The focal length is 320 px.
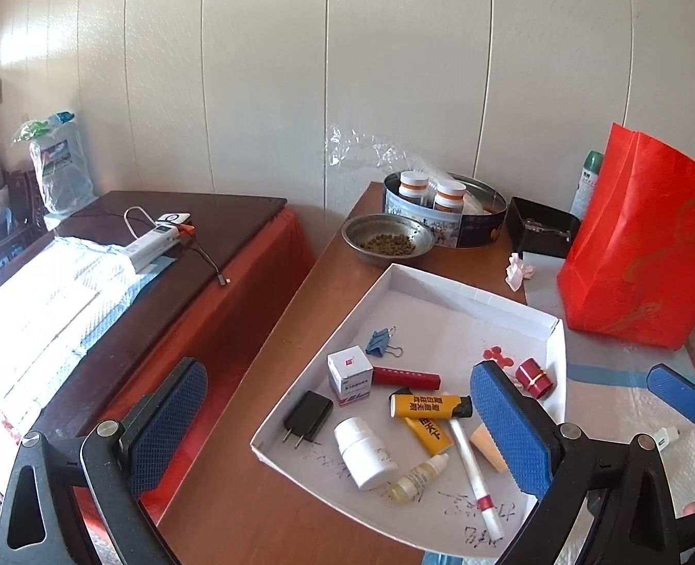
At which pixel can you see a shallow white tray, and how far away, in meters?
(450,290), 0.409 meters

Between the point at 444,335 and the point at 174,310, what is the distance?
1.427 feet

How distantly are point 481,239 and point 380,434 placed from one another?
0.413 metres

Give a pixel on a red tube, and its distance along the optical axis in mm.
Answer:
(407,378), 312 mm

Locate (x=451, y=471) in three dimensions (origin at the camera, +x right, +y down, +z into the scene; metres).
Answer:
(0.095, 0.171, 0.240)

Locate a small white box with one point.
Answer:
(350, 375)

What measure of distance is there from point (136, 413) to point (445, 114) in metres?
0.784

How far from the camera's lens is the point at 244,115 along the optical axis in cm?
78.0

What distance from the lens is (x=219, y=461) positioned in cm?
23.9

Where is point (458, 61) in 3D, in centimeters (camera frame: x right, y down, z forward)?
(25.8, -50.2, 56.7)

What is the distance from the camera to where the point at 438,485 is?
229 mm

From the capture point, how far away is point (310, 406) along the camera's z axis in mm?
277

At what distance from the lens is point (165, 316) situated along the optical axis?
0.479 meters

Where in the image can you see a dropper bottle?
(417, 479)

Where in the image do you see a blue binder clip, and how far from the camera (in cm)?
(381,342), 35.1 cm

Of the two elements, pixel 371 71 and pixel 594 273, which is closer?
pixel 594 273

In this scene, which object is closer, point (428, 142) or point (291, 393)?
point (291, 393)

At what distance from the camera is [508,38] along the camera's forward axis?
1.617 feet

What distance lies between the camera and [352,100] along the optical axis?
0.691 meters

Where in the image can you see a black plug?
(308,417)

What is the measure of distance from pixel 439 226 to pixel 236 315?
0.428 m

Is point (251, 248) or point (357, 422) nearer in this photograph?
point (357, 422)

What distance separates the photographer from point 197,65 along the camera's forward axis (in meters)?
0.706
